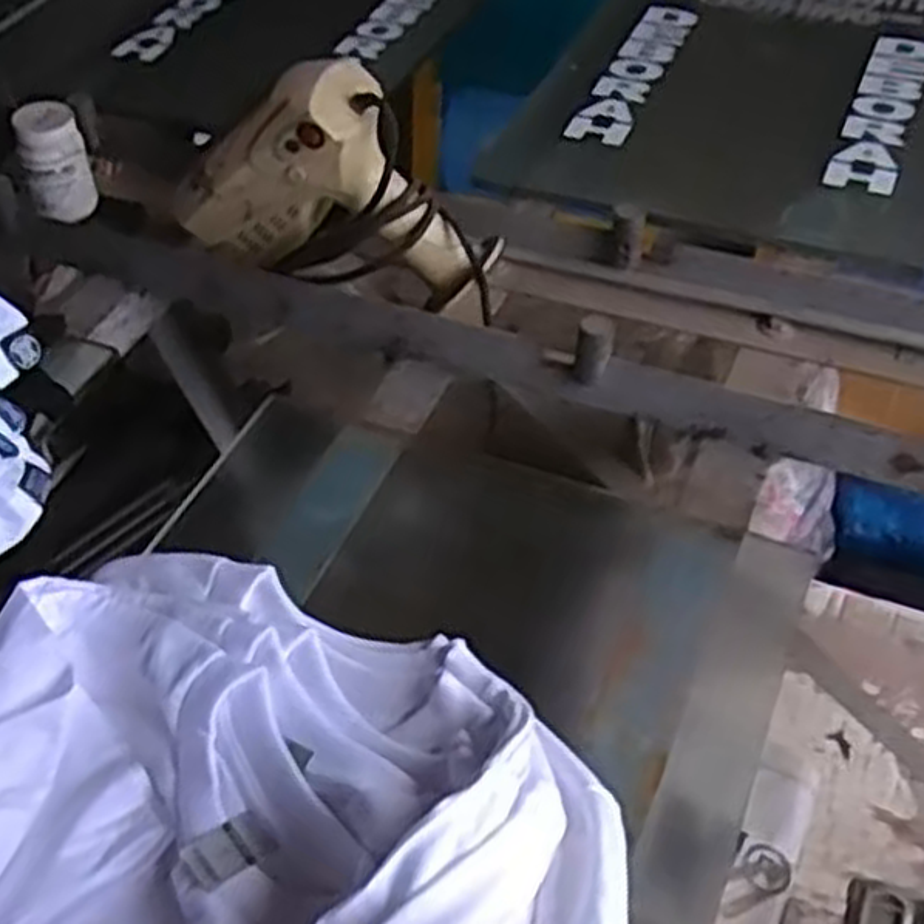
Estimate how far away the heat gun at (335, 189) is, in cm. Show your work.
Edge pixels: (185, 174), (499, 257)
True span ≈ 27.0 cm
Apparent span = sqrt((499 - 185)^2 + (257 - 174)^2) = 325 px
Focal length ≈ 1110 px
Depth = focal length * true span / apparent span = 1110 * 27.0 / 325 = 92.2 cm
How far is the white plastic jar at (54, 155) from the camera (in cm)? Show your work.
Edge pixels: (35, 100), (75, 223)
True span ≈ 12.7 cm
Apparent span = sqrt((75 - 35)^2 + (223 - 100)^2) = 129 px
Depth = focal length * true span / apparent span = 1110 * 12.7 / 129 = 109.3 cm
